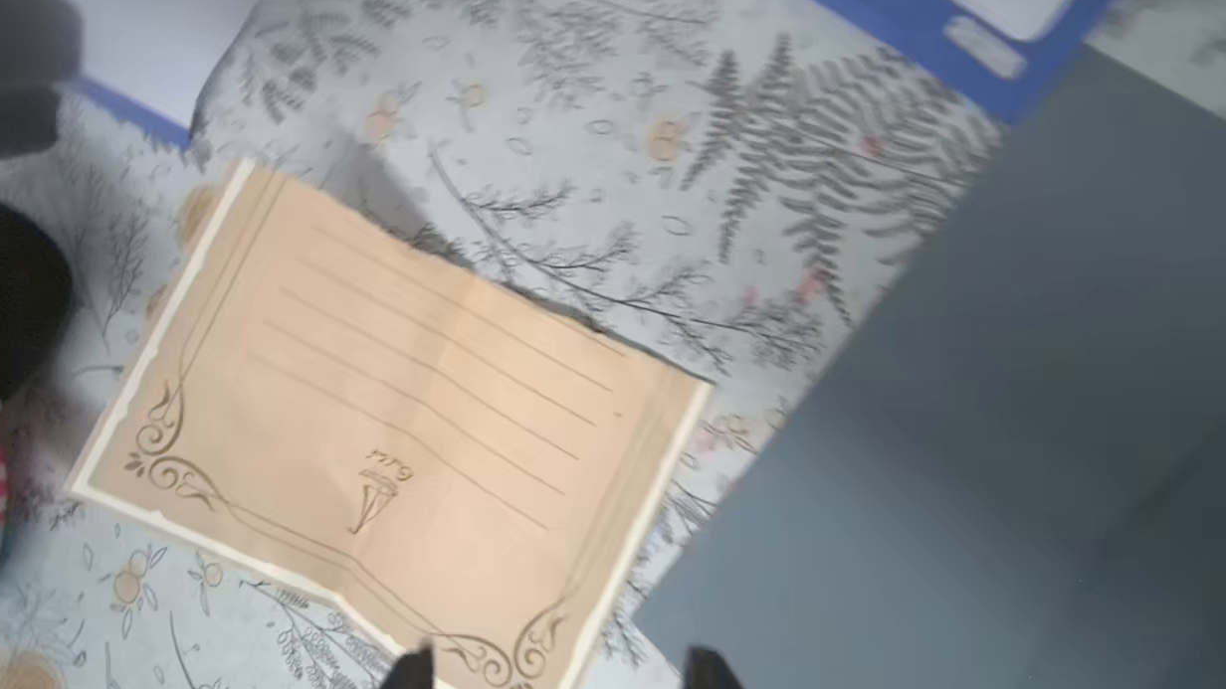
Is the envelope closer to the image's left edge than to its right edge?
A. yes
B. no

B

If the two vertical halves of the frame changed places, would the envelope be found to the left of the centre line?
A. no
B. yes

B

